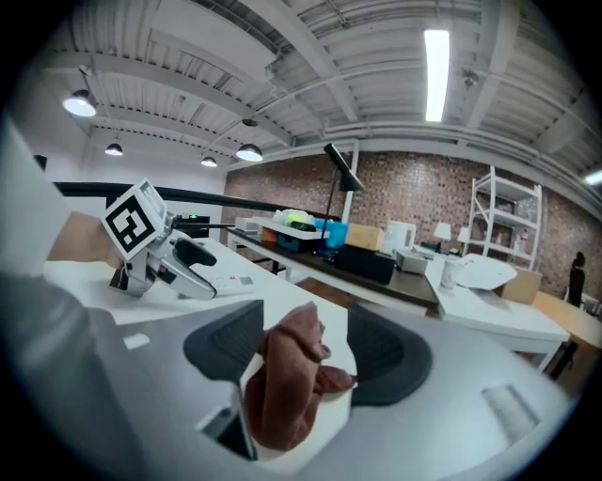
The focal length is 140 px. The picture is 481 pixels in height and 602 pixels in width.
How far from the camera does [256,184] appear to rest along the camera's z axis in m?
4.489

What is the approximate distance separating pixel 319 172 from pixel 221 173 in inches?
171.21

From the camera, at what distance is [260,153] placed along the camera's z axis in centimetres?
250.8

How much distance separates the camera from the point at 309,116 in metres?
2.213

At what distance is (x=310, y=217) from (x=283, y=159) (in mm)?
3658

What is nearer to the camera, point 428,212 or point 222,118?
point 428,212

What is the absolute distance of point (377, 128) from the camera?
6.352 feet

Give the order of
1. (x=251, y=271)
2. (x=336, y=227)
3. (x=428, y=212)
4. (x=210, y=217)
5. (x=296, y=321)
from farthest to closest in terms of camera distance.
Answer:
(x=210, y=217)
(x=428, y=212)
(x=336, y=227)
(x=251, y=271)
(x=296, y=321)

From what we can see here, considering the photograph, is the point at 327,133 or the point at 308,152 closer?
the point at 327,133

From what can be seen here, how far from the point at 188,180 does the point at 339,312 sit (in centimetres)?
627.0

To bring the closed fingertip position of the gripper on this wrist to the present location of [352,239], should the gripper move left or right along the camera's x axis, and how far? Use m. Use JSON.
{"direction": "right", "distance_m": 0.193}

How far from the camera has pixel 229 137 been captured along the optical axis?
143.66 inches

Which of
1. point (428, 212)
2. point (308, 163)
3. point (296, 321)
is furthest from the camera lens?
point (308, 163)

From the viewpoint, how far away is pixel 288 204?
365.0cm

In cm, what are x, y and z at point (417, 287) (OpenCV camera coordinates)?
(39.4, 18.1, 39.3)

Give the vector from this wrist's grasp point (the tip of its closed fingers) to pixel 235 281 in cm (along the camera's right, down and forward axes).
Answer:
(-14.2, 5.1, 18.4)

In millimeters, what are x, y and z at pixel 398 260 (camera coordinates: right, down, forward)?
(471, 129, 615)

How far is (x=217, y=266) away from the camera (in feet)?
1.121

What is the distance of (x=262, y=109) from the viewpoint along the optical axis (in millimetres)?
1869

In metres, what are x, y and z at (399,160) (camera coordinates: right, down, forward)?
(1.740, -1.341, 2.089)

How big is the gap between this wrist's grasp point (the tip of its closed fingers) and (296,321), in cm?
4.2

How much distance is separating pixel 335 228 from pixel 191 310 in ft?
2.491

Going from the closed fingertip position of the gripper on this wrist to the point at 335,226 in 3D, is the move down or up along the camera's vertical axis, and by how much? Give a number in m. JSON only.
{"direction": "up", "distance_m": 0.098}

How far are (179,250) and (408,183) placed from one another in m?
2.885

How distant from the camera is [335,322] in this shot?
0.704 feet

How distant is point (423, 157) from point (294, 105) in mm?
2388

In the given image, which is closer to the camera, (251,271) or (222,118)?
(251,271)
